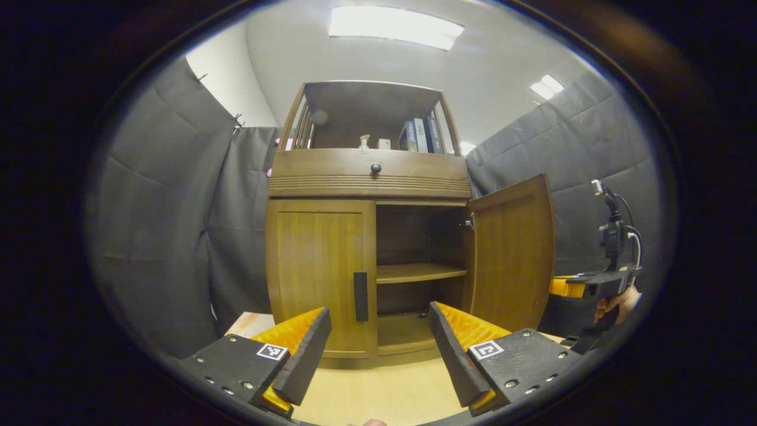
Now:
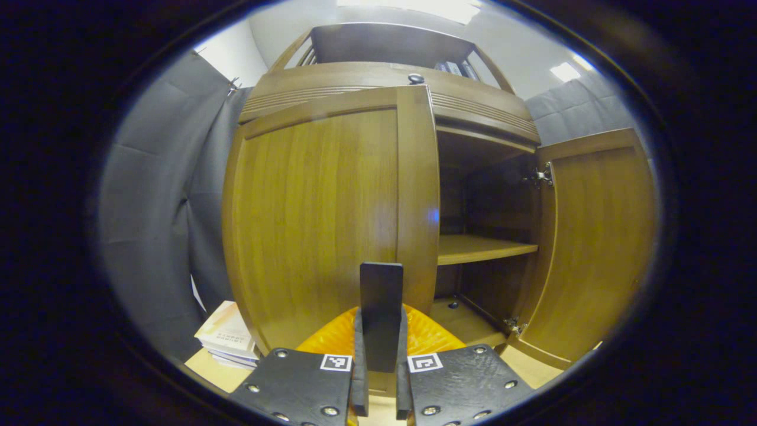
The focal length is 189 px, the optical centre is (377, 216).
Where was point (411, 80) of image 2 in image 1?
[372, 170]
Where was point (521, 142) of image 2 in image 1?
[454, 200]
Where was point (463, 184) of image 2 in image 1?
[427, 223]
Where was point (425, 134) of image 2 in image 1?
[369, 222]
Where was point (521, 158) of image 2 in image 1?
[456, 209]
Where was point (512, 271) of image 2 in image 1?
[456, 289]
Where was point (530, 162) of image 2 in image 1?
[463, 212]
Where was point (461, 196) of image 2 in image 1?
[425, 232]
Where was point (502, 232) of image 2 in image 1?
[449, 261]
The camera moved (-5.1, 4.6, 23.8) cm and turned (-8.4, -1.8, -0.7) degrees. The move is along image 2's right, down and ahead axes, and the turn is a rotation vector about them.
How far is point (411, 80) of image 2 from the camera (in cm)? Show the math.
Match in image 1: (372, 170)
Lens distortion: too large to triangulate
Depth: about 24.4 cm
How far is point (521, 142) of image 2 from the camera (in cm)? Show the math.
Match in image 1: (454, 200)
Lens distortion: too large to triangulate
Depth: about 28.3 cm
